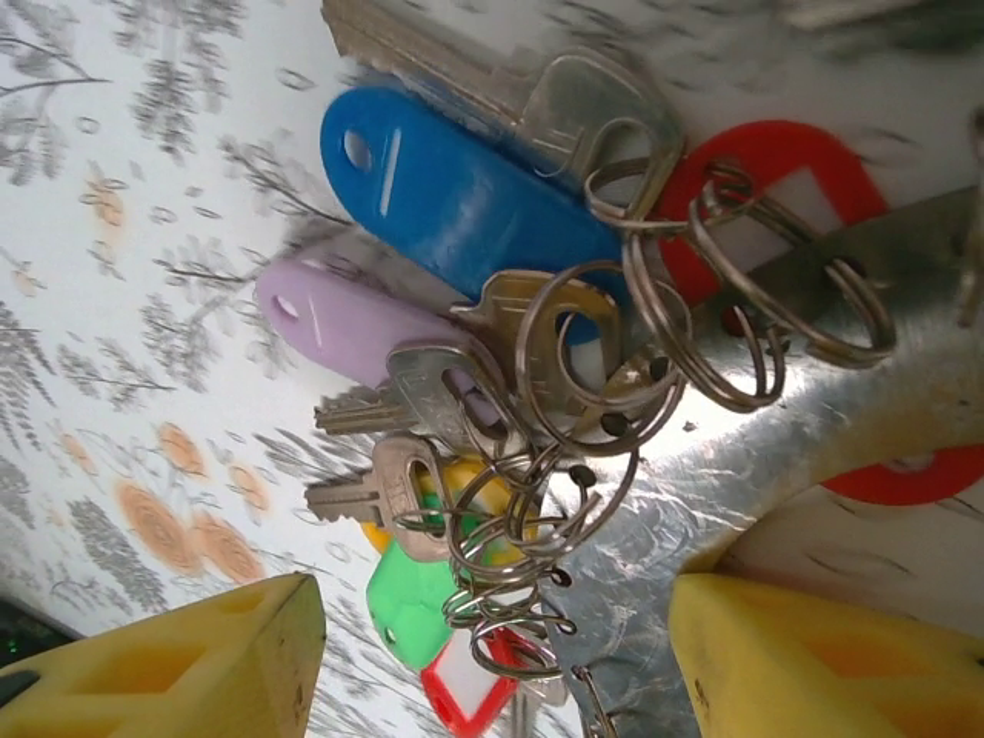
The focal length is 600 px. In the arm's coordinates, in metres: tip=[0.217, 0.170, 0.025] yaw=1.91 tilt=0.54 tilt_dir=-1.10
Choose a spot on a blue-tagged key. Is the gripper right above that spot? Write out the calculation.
Blue-tagged key: pixel (466, 214)
Where the gripper would land: (520, 573)
Error right in the image ≈ -0.011 m
Error up in the image ≈ 0.056 m
Image right, in the arm's axes = (cos(yaw), sin(yaw)) = (cos(1.91), sin(1.91)) = (-0.333, 0.943)
Image up, in the arm's axes = (-sin(yaw), cos(yaw)) = (-0.943, -0.333)
Move = error right * image right + error up * image up = -0.011 * (-0.333, 0.943) + 0.056 * (-0.943, -0.333) = (-0.049, -0.029) m
New position = tip + move = (0.217, 0.170) + (-0.049, -0.029) = (0.168, 0.141) m
Distance to move = sqrt((-0.049)^2 + (-0.029)^2) = 0.057 m
Lined up (within 0.02 m)? 0.057 >= 0.02, so no
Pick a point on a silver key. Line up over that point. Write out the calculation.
Silver key: pixel (385, 495)
Where the gripper would land: (520, 573)
Error right in the image ≈ -0.031 m
Error up in the image ≈ 0.000 m
Image right, in the arm's axes = (cos(yaw), sin(yaw)) = (cos(1.91), sin(1.91)) = (-0.333, 0.943)
Image up, in the arm's axes = (-sin(yaw), cos(yaw)) = (-0.943, -0.333)
Move = error right * image right + error up * image up = -0.031 * (-0.333, 0.943) + 0.000 * (-0.943, -0.333) = (0.010, -0.029) m
New position = tip + move = (0.217, 0.170) + (0.010, -0.029) = (0.227, 0.141) m
Distance to move = sqrt(0.010^2 + (-0.029)^2) = 0.031 m
Lined up before moving (within 0.02 m)? 0.031 >= 0.02, so no
